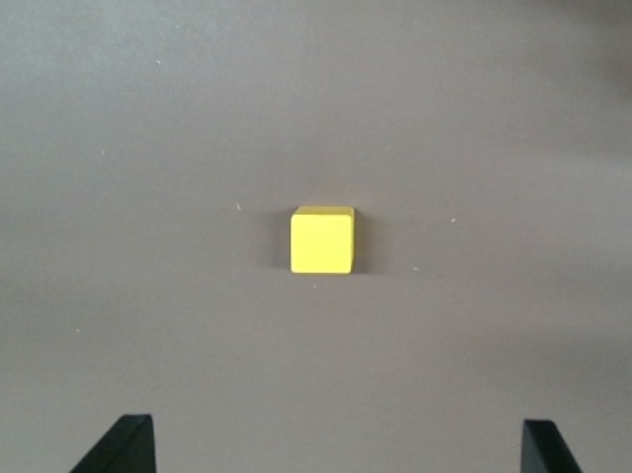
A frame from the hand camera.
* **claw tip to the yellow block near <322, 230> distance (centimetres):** 35.7
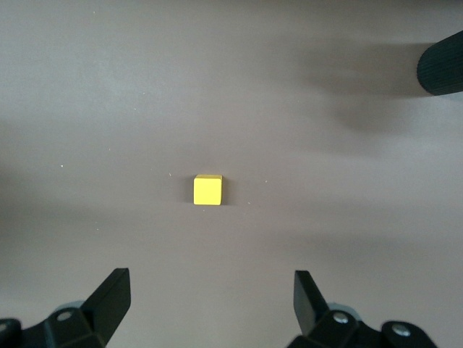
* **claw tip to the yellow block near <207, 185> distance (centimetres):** 35.7
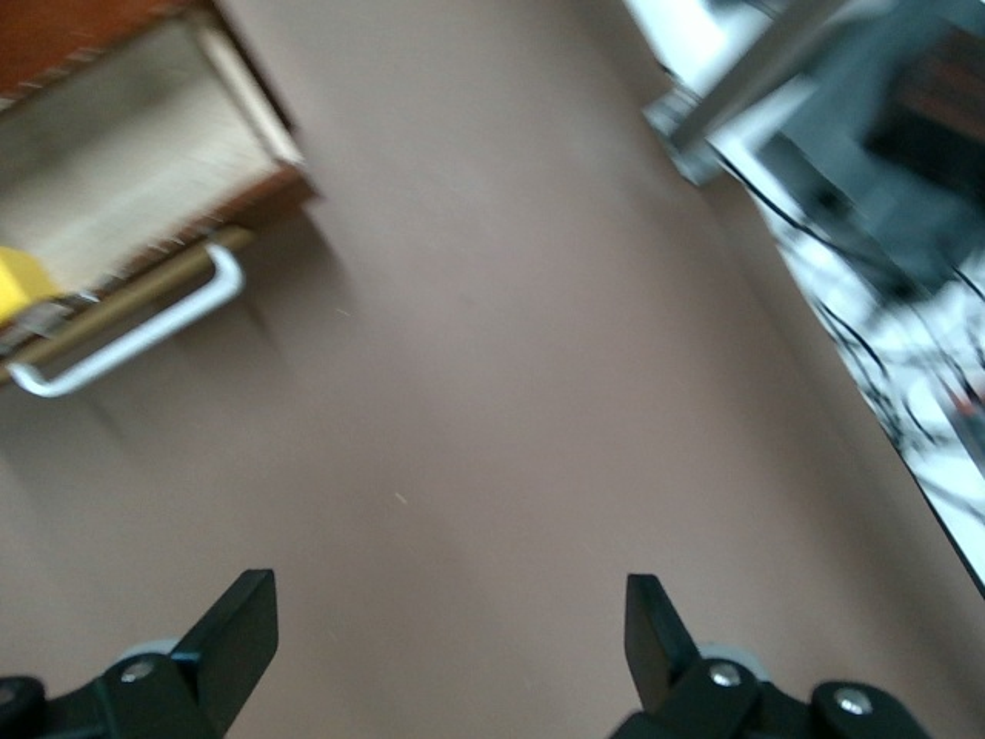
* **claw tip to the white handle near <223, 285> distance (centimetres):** 34.4
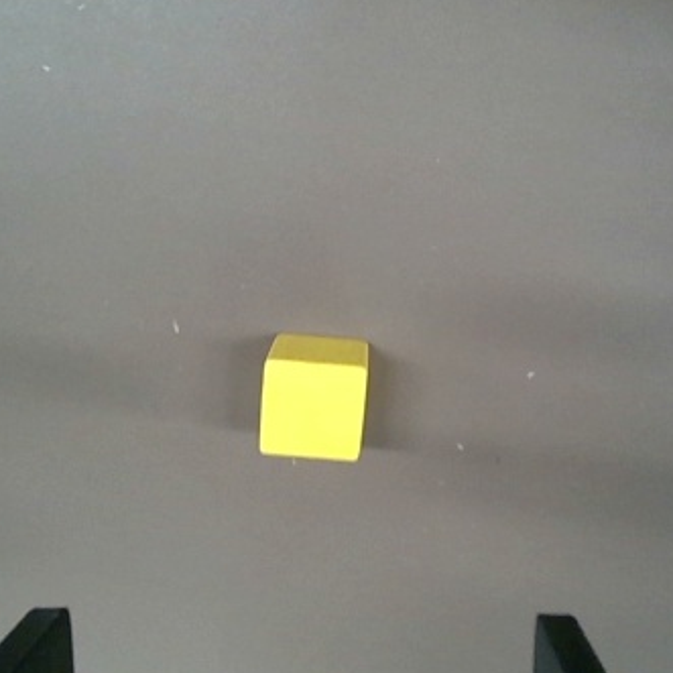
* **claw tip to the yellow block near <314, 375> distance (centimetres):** 22.2
